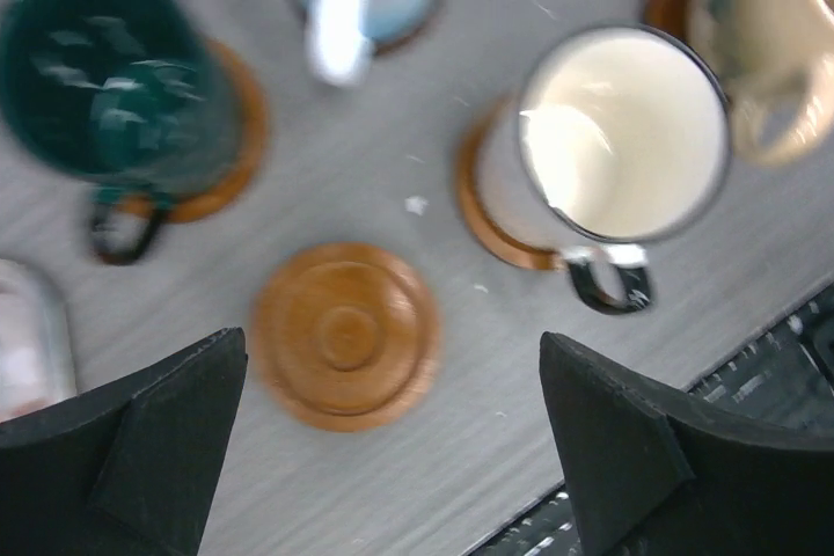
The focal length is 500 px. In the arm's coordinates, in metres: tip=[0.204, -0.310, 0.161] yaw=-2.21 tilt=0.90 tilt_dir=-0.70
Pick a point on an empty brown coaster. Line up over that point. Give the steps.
Empty brown coaster: pixel (346, 336)
Going straight down, the gripper lands at: (374, 318)
Offset right in the picture ≈ -0.016 m
Offset up in the picture ≈ -0.011 m
Picture right, in the arm's axes = (cos(yaw), sin(yaw)) = (cos(-2.21), sin(-2.21)) = (-0.597, -0.803)
Picture up, in the arm's axes = (-sin(yaw), cos(yaw)) = (0.803, -0.597)
Move = offset right × picture right + offset up × picture up = -0.016 × (-0.597, -0.803) + (-0.011) × (0.803, -0.597) = (0.001, 0.019) m
New position = tip + move = (0.204, -0.310) + (0.001, 0.019) = (0.205, -0.291) m
Length of the move = √(0.001² + 0.019²) = 0.019 m
Already lined up (within 0.02 m)? 0.019 < 0.02, so yes
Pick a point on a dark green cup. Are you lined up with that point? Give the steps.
Dark green cup: pixel (118, 99)
Going straight down, the gripper lands at: (374, 318)
Offset right in the picture ≈ -0.130 m
Offset up in the picture ≈ 0.111 m
Picture right, in the arm's axes = (cos(yaw), sin(yaw)) = (cos(-2.21), sin(-2.21)) = (-0.597, -0.803)
Picture up, in the arm's axes = (-sin(yaw), cos(yaw)) = (0.803, -0.597)
Move = offset right × picture right + offset up × picture up = -0.130 × (-0.597, -0.803) + 0.111 × (0.803, -0.597) = (0.167, 0.038) m
New position = tip + move = (0.204, -0.310) + (0.167, 0.038) = (0.371, -0.272) m
Length of the move = √(0.167² + 0.038²) = 0.171 m
Lined up (within 0.02 m)? 0.171 ≥ 0.02, so no
